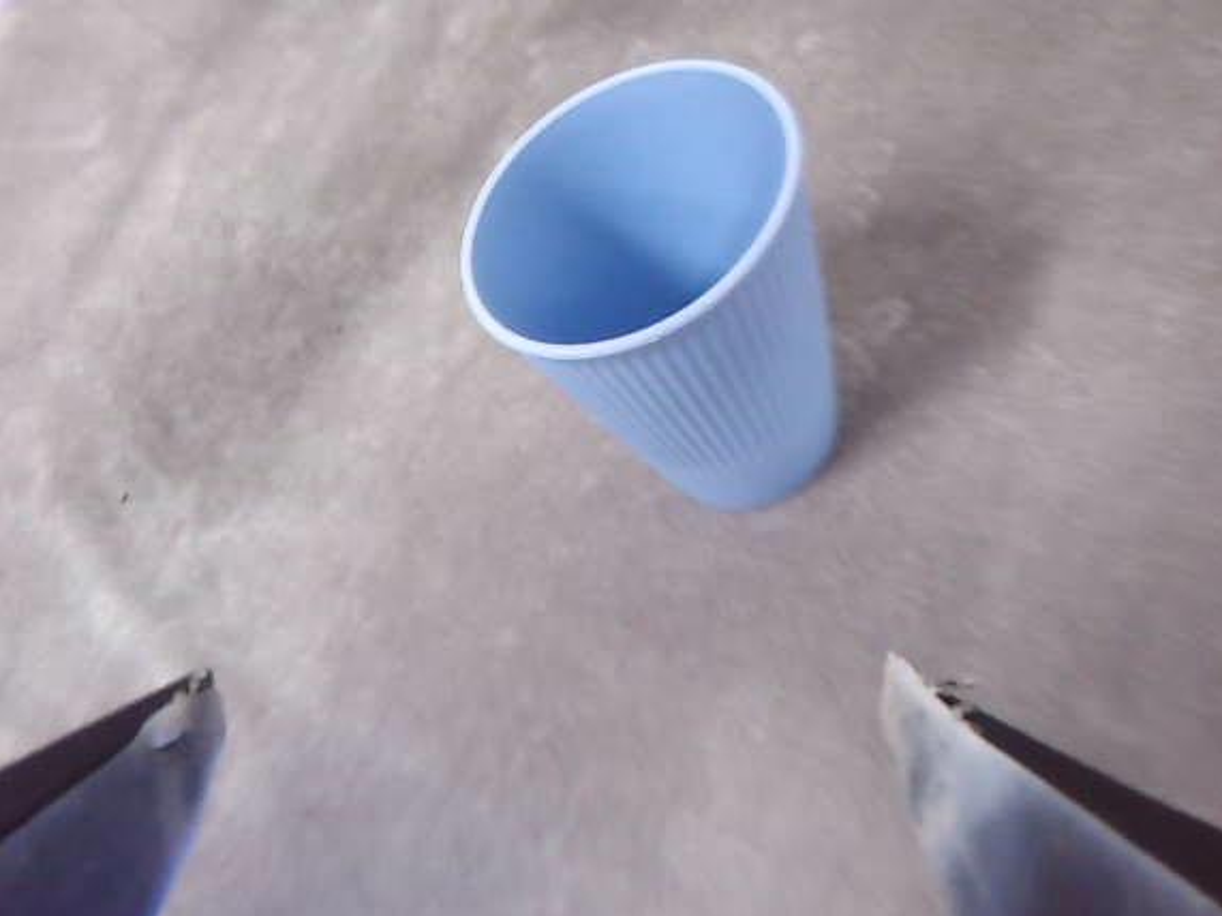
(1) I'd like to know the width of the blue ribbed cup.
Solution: 2.9 inches
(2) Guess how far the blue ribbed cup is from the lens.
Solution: 10.4 inches
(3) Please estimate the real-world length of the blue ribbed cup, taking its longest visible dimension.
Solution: 4.2 inches
